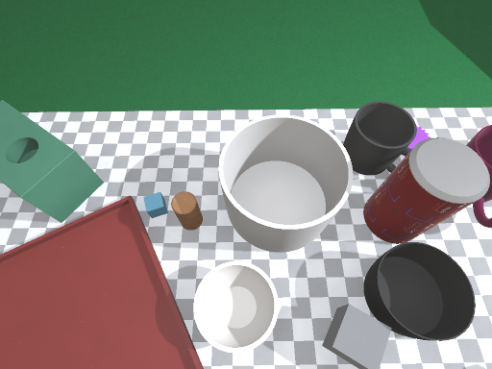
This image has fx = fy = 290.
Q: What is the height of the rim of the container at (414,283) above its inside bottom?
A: 4.2 cm
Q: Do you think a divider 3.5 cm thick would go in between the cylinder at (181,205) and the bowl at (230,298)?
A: yes
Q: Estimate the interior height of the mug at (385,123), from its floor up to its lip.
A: 6.3 cm
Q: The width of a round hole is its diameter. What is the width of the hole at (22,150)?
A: 3.4 cm
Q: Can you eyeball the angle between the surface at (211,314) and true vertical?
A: 35 deg
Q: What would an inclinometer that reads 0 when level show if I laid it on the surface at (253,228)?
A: 89 deg
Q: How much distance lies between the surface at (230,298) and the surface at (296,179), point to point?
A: 16.8 cm
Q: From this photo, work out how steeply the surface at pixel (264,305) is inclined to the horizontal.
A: 57 deg
